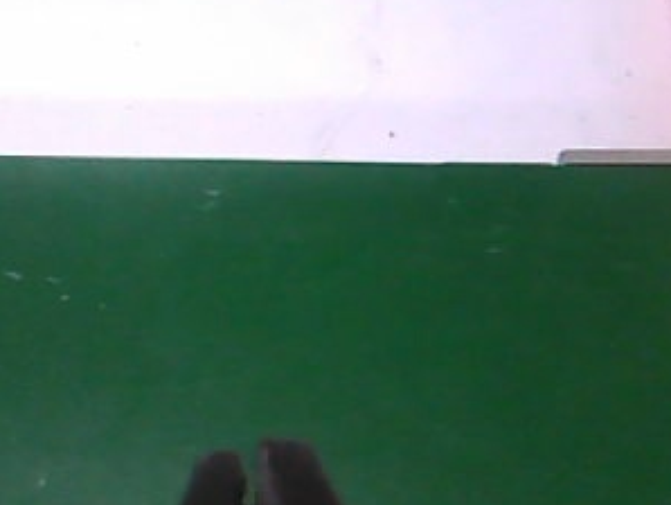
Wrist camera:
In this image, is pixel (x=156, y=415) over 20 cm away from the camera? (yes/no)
yes

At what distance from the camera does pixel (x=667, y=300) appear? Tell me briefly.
The range from the camera to pixel (x=667, y=300) is 28.4 cm.

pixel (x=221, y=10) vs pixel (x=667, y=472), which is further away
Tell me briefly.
Of pixel (x=221, y=10) and pixel (x=667, y=472), the one farther from the camera is pixel (x=221, y=10).

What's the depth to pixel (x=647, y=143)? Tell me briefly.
Pixel (x=647, y=143) is at a depth of 39.1 cm.

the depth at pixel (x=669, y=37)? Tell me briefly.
Looking through the camera, pixel (x=669, y=37) is about 41.3 cm away.

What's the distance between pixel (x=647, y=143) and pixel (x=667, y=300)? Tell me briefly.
Going straight from pixel (x=647, y=143) to pixel (x=667, y=300) covers 12.1 cm.

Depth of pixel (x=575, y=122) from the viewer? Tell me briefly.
The distance from the camera to pixel (x=575, y=122) is 39.6 cm.

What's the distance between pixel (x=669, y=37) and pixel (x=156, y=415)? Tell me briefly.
Straight-line distance, pixel (x=669, y=37) to pixel (x=156, y=415): 24.6 cm.

